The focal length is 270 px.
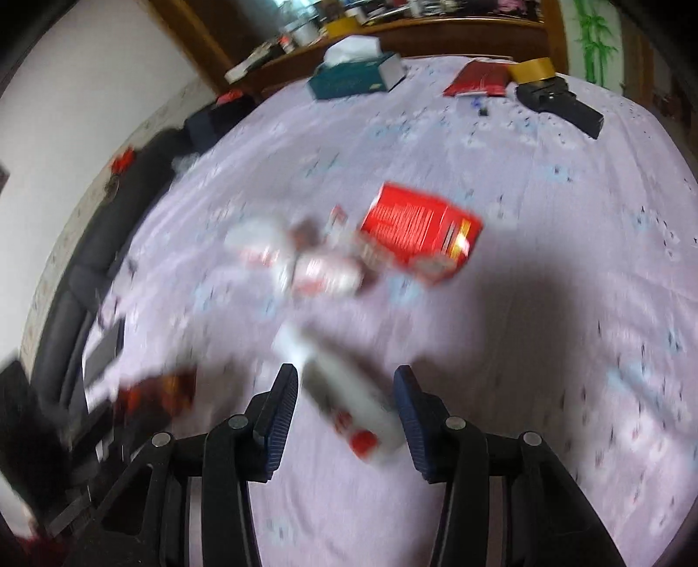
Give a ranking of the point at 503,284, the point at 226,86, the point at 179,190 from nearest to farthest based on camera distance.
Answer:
1. the point at 503,284
2. the point at 179,190
3. the point at 226,86

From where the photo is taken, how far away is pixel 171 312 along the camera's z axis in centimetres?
24.7

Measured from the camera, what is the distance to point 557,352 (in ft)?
0.34

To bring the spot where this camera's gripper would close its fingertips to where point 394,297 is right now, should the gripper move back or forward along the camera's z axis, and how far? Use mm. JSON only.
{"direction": "forward", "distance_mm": 25}

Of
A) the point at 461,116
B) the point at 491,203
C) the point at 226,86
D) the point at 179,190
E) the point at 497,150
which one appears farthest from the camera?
the point at 226,86

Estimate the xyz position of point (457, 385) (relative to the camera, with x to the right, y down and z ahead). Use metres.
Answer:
(0.056, 0.041, 0.119)

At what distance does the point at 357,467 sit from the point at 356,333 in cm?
7.5

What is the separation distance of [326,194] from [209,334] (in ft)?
0.52

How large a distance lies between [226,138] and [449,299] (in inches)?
23.94

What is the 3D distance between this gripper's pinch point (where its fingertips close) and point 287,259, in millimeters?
76

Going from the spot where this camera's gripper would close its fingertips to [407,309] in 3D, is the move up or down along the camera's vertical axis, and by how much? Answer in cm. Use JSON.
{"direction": "up", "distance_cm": 3.2}

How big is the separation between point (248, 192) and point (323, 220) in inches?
5.70

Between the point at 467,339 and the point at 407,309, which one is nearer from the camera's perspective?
the point at 467,339

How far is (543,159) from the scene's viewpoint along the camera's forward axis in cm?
15.5

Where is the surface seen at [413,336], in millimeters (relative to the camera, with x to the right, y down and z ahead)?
(37, 19, 139)

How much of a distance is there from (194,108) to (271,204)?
153.5 cm

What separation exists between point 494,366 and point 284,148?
0.35 m

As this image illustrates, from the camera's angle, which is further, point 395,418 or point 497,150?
point 497,150

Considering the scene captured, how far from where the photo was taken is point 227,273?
9.14 inches

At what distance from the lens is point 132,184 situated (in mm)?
884

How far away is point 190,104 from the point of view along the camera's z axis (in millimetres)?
1043

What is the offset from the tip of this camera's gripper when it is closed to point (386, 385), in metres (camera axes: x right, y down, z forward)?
(0.021, 0.007, 0.004)

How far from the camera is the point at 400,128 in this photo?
0.795ft

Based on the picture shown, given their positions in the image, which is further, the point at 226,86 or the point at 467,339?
the point at 226,86

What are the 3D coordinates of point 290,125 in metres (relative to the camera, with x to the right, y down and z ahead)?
(-0.087, -0.286, 0.362)

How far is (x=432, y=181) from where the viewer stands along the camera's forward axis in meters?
0.19

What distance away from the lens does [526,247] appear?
13.3 cm
